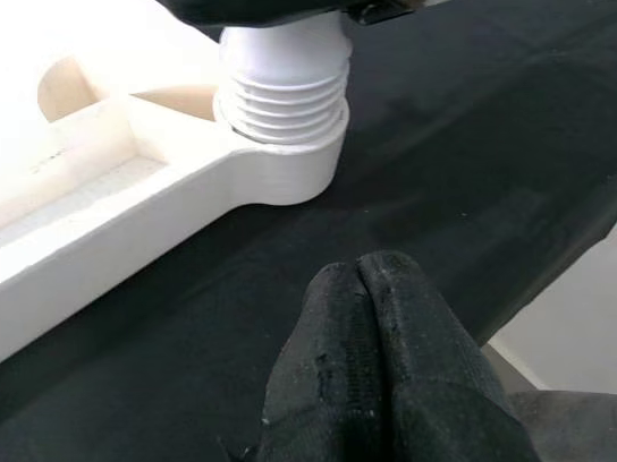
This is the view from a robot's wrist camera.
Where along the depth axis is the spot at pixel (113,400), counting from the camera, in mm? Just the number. 191
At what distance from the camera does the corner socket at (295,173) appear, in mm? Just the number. 221
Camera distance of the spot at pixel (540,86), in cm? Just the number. 33
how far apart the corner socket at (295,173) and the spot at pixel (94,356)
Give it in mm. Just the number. 119
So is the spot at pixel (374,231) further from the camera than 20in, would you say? nope
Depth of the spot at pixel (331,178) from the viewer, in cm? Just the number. 25
